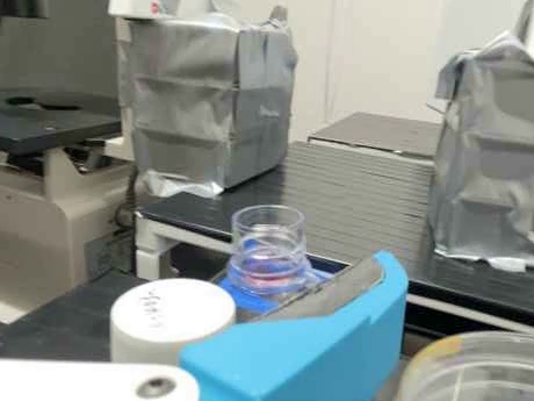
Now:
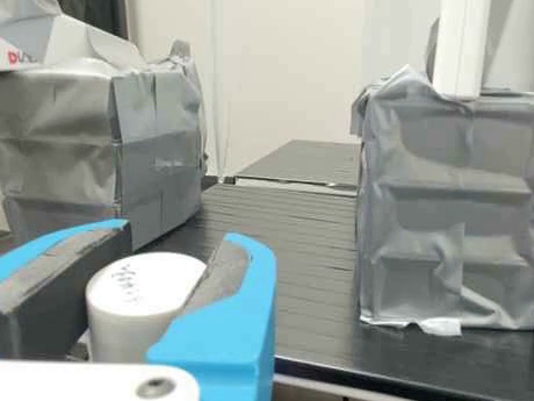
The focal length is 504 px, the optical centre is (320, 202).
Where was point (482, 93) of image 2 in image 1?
out of view
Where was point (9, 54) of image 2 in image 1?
[153, 4]
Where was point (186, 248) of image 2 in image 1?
[274, 186]
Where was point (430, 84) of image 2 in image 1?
[525, 49]
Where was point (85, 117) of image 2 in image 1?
[212, 64]
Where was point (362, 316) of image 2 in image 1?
[437, 250]
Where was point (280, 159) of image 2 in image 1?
[349, 127]
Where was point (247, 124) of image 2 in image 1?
[308, 97]
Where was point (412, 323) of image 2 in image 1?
[482, 259]
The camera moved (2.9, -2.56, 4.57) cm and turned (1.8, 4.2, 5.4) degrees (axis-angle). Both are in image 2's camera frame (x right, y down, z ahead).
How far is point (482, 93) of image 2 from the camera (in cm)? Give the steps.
In image 1: out of view, so can't triangulate
Estimated depth ~ 24.9 cm
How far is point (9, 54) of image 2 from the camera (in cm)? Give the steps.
In image 1: (153, 4)
Lens distortion: too large to triangulate
Estimated depth ~ 29.7 cm
